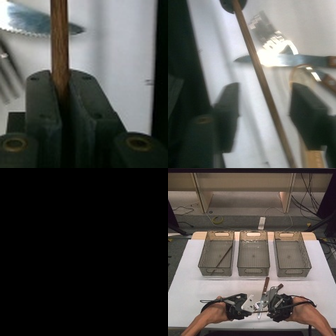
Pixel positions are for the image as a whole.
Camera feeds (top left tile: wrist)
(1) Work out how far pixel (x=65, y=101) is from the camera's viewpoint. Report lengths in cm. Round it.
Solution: 10 cm, roughly.
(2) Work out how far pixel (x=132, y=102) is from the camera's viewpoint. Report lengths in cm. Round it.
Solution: 16 cm, roughly.
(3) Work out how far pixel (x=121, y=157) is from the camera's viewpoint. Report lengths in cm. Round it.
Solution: 7 cm, roughly.
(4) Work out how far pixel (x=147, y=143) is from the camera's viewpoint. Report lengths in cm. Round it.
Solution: 7 cm, roughly.
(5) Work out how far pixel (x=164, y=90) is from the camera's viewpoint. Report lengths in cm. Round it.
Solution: 21 cm, roughly.
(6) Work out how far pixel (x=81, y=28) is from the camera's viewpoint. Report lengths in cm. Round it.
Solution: 15 cm, roughly.
